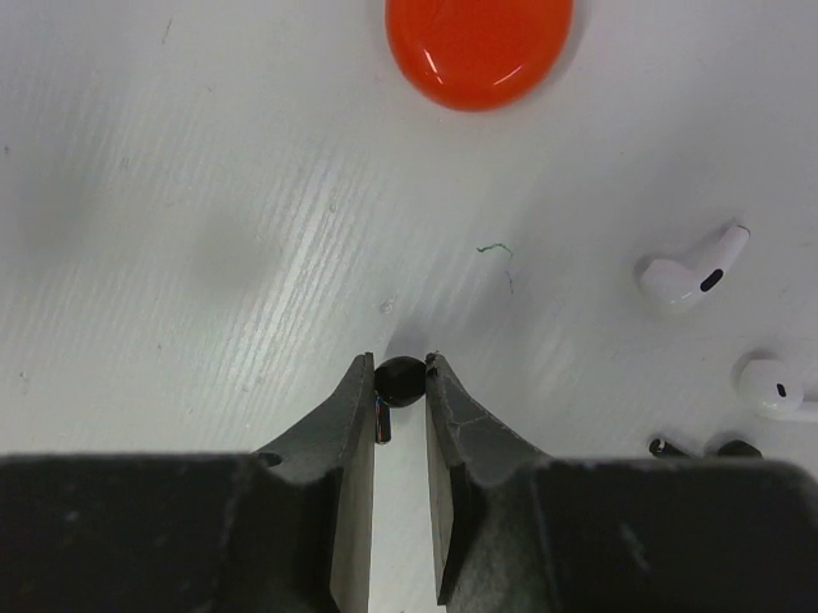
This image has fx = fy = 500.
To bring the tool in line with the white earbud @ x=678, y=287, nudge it right.
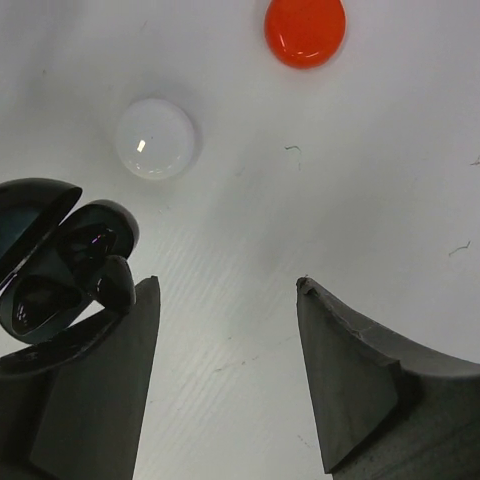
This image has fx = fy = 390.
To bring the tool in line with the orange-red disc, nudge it right.
